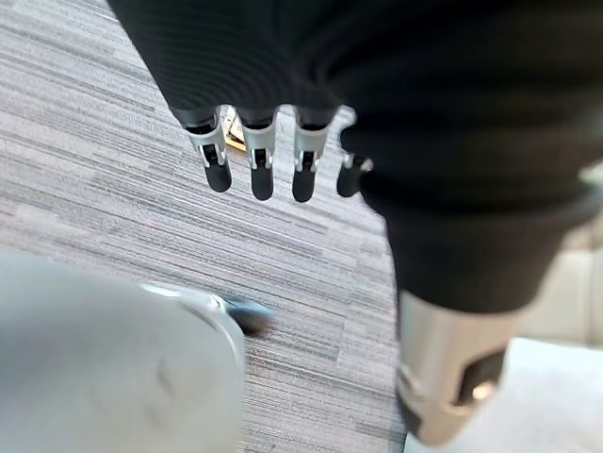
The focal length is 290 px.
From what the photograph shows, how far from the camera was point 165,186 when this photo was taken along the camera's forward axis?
1.881ft

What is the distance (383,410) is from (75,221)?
0.686 m

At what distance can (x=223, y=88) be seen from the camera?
0.086 meters

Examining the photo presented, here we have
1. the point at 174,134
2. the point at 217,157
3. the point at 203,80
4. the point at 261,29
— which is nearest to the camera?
the point at 261,29

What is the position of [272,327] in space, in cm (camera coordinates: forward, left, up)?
(57.5, 6.7, -16.4)

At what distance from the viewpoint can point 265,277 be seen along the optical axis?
0.589 m

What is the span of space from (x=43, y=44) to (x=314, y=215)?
633 mm

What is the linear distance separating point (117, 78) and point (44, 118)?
0.151m

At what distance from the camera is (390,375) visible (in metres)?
0.621

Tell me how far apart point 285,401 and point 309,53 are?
0.605 m

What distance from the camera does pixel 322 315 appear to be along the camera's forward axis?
0.604 m

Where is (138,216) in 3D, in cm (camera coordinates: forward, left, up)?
(55.2, 31.5, 5.0)

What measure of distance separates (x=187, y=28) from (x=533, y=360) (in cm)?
61.3

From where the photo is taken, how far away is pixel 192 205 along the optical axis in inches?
22.81

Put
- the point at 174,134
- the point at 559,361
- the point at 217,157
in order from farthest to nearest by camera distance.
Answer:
the point at 174,134, the point at 559,361, the point at 217,157

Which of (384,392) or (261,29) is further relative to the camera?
(384,392)

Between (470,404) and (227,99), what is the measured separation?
0.103 m

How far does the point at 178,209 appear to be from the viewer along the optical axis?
572 mm

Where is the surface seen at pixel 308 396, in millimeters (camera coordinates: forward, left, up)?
(572, -3, -295)

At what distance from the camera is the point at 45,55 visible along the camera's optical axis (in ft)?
1.877

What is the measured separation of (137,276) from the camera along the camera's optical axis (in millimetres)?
534

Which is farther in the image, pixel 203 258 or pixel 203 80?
pixel 203 258

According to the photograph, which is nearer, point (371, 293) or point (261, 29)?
point (261, 29)
